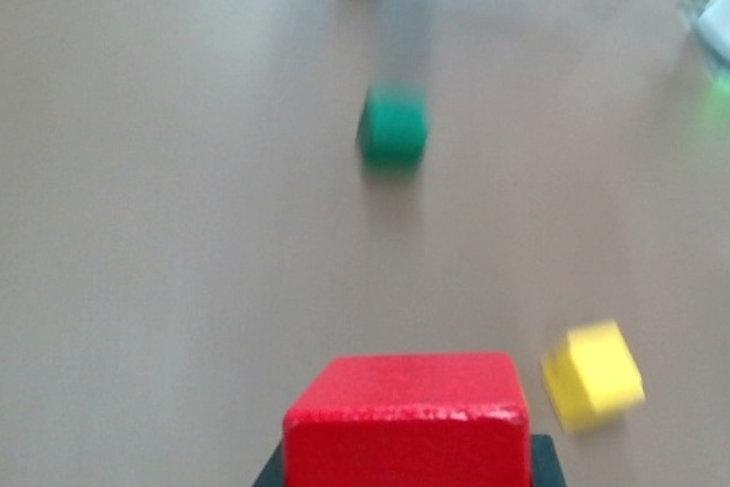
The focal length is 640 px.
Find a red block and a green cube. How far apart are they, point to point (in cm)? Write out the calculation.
Red block: pixel (406, 446), depth ≈ 12.7 cm
Green cube: pixel (392, 130), depth ≈ 53.5 cm
Offset across the image ≈ 13.2 cm
Depth offset = 53.5 − 12.7 = 40.8 cm
Straight-line distance = √(offset across the image² + depth offset²) = √(13.2² + 40.8²) = 42.9 cm
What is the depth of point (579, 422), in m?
0.475
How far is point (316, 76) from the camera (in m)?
0.615
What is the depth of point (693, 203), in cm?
69.9
